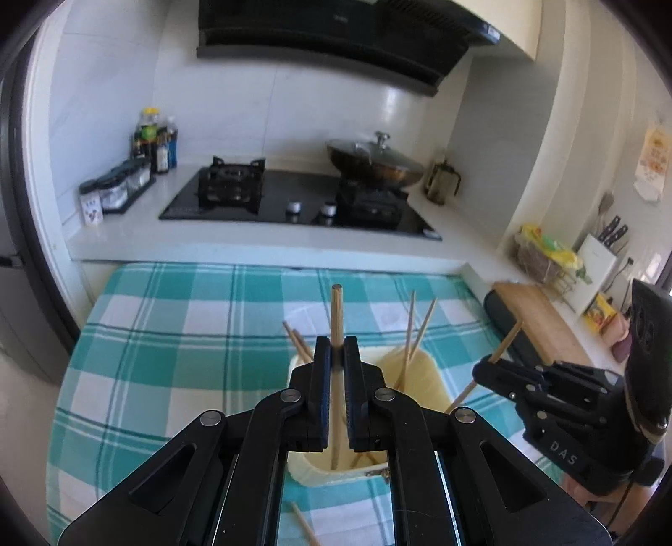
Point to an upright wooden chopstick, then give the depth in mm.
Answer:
[336,311], 142 mm

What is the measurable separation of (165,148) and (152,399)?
80.8cm

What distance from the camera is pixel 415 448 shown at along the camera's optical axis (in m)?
0.05

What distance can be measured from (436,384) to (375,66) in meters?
0.93

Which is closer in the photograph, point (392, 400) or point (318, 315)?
point (392, 400)

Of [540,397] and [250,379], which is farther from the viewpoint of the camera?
[250,379]

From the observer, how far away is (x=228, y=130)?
79.2 cm

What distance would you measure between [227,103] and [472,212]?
1002mm

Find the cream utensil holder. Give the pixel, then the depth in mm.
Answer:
[429, 370], 263 mm

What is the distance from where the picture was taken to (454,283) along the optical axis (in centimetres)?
62.8

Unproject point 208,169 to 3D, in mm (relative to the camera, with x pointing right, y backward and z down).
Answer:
(-346, -610, -299)

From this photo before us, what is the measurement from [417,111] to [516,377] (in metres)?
1.08

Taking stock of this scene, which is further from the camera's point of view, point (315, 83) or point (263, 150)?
point (263, 150)

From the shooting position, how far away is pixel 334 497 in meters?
0.23

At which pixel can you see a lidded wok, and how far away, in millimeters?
(374, 162), 599 millimeters

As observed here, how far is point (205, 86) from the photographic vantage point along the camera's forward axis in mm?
658

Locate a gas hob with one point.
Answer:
[294, 198]

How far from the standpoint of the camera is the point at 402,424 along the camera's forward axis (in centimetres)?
6.4

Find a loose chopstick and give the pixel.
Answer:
(303,525)

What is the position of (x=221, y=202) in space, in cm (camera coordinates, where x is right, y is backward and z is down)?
(-28.6, -60.1, -19.4)

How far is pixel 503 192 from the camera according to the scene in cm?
71.6

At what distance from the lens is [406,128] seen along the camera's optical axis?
2.997 ft
